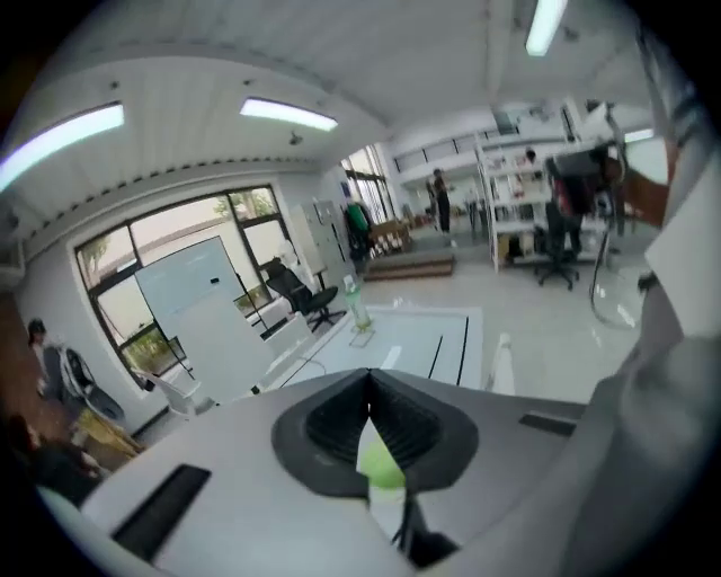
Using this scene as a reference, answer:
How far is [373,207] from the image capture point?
476.2 cm

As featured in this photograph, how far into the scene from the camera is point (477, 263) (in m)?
2.67

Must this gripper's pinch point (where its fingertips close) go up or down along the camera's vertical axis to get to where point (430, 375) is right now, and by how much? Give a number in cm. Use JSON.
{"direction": "down", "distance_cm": 18.1}

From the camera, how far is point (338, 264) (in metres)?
3.54

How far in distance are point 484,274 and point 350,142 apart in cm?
347.3

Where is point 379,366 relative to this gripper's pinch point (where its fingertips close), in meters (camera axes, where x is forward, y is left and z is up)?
(0.381, -0.042, -0.190)

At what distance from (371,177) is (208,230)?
4.35 m

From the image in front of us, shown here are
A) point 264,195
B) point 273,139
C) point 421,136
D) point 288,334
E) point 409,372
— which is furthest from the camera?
point 421,136

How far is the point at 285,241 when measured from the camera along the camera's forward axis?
2.67 metres

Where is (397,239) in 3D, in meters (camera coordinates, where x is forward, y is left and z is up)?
(4.007, -0.837, 1.168)

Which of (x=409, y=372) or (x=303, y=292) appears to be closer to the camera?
(x=409, y=372)

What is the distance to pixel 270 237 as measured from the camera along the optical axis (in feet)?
9.95

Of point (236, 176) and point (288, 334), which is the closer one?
point (288, 334)

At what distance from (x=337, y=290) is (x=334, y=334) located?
5.237 ft

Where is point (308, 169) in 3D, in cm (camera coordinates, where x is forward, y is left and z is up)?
(324.7, 121.3, 262.5)

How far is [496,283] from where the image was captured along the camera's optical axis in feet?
6.52

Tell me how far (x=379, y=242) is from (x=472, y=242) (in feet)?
7.18

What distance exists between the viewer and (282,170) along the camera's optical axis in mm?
2758

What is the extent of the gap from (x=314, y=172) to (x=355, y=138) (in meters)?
1.33

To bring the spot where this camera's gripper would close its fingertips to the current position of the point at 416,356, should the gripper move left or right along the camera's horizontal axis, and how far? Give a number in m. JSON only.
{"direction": "right", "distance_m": 0.154}

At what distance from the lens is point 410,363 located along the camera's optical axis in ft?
1.53

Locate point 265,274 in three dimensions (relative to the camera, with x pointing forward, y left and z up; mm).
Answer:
(2934, 1827, 244)

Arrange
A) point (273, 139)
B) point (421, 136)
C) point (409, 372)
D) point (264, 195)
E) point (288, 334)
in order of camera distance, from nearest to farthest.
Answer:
1. point (409, 372)
2. point (288, 334)
3. point (273, 139)
4. point (264, 195)
5. point (421, 136)

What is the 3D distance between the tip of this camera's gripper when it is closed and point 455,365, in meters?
0.41

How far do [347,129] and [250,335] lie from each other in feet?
11.56

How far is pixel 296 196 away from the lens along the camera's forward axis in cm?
318.4

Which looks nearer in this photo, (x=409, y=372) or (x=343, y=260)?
(x=409, y=372)
